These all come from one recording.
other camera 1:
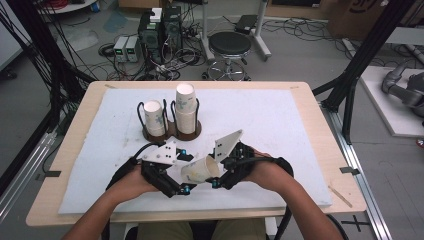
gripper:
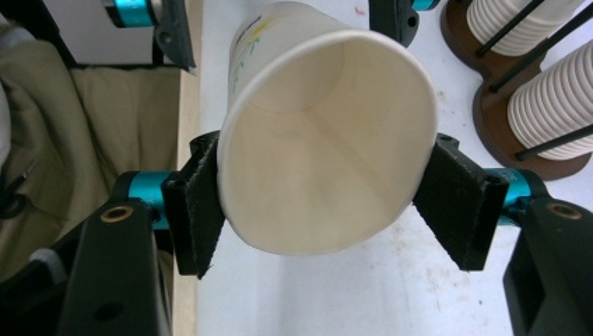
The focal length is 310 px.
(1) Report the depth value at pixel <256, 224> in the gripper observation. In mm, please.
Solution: 89 millimeters
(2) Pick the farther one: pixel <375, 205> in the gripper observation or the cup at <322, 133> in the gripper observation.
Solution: The cup at <322, 133> in the gripper observation
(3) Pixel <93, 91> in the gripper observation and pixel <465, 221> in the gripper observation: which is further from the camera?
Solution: Pixel <93, 91> in the gripper observation
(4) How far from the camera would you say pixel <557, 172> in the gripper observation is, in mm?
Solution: 250 millimeters
